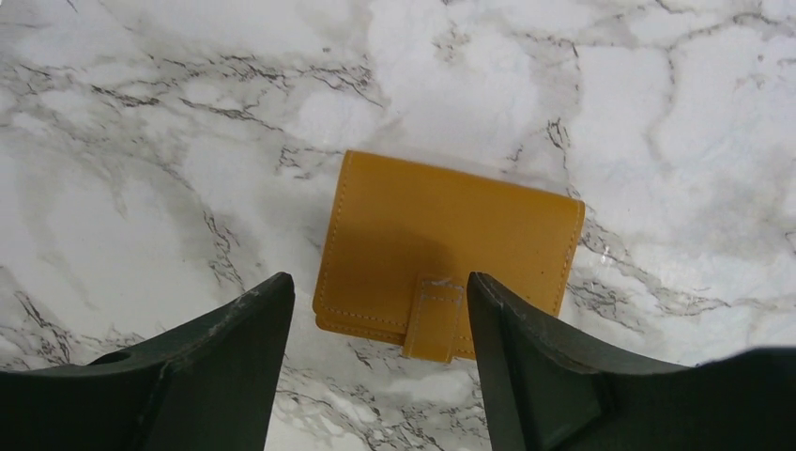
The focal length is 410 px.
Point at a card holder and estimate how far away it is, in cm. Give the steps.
Position in the image: (429, 225)
Opposite edges: (326, 239), (562, 294)
Apparent span = sqrt((562 - 326)^2 + (294 - 239)^2) = 242 px
Physical span ≈ 10.2 cm
Depth = focal length * physical span / apparent span = 410 * 10.2 / 242 = 17.3 cm
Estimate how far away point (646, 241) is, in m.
0.185
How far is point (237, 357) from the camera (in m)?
0.095
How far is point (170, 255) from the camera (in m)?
0.192
